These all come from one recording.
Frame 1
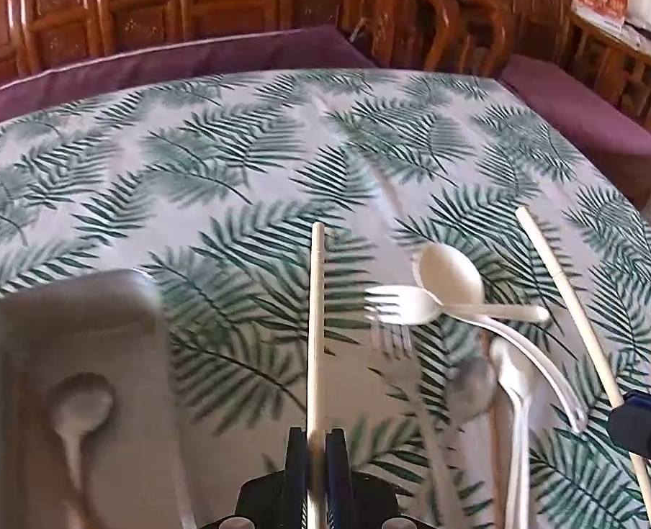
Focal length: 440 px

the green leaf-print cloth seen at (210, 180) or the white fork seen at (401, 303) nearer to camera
white fork
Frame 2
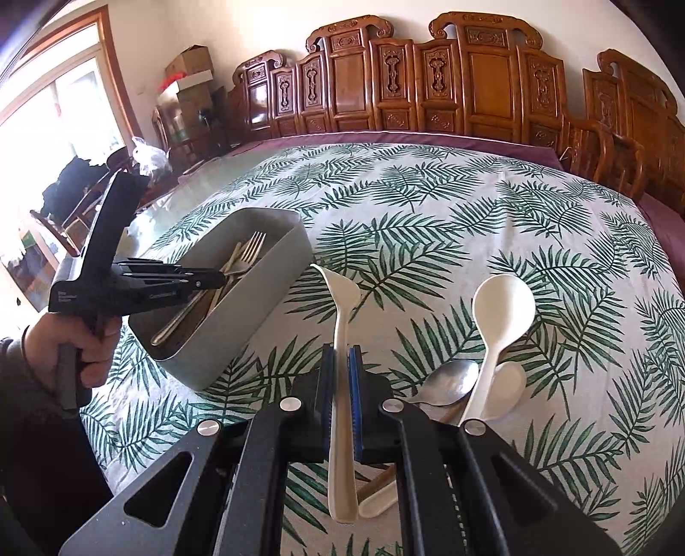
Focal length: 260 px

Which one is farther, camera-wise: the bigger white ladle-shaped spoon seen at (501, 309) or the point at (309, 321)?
point at (309, 321)
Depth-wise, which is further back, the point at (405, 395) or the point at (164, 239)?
point at (164, 239)
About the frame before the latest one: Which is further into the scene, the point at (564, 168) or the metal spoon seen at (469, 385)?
point at (564, 168)
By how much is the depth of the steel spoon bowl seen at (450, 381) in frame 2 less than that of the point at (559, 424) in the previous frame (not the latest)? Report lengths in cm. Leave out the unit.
8.7
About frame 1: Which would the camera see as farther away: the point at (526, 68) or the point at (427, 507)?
point at (526, 68)
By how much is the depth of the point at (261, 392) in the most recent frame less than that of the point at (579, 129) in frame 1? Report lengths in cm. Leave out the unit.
69.6
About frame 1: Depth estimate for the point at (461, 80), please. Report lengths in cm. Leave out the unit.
67.9
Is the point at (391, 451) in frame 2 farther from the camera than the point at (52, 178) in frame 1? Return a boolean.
false
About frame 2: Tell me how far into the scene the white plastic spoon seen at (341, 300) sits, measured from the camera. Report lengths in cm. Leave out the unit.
16.7
